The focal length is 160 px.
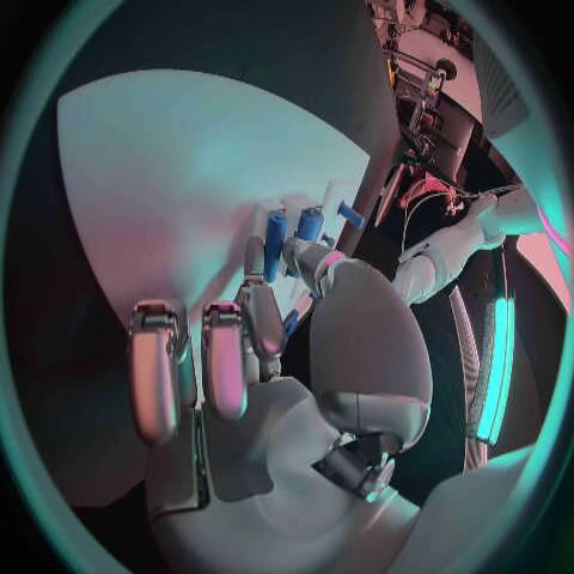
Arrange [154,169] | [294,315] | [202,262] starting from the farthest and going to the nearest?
1. [294,315]
2. [202,262]
3. [154,169]

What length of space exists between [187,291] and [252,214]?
0.228 ft

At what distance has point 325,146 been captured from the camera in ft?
0.473

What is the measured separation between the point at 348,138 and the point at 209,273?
212 millimetres

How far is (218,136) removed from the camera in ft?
0.228

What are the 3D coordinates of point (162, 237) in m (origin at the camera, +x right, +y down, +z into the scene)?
(-0.069, -0.021, 0.074)

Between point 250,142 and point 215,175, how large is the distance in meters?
0.028

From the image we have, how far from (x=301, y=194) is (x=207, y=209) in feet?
0.336

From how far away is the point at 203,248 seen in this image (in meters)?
0.102

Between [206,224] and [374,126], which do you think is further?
[374,126]

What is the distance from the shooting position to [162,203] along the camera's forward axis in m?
0.065

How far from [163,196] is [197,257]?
4.3 centimetres

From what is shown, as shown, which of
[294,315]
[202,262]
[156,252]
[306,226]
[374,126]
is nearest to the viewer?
[156,252]

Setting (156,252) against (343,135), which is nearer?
(156,252)

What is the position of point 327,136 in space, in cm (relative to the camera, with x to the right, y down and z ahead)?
(4.5, -12.3, 13.7)

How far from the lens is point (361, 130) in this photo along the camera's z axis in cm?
18.6

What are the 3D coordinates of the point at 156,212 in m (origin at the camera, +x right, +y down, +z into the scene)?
(-0.066, -0.030, 0.065)

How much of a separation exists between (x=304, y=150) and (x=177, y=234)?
11.8 centimetres

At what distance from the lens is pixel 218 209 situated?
96 millimetres

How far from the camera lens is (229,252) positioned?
0.405ft

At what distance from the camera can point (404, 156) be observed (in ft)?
1.596

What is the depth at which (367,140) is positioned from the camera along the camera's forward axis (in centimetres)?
22.0

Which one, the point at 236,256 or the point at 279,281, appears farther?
the point at 279,281
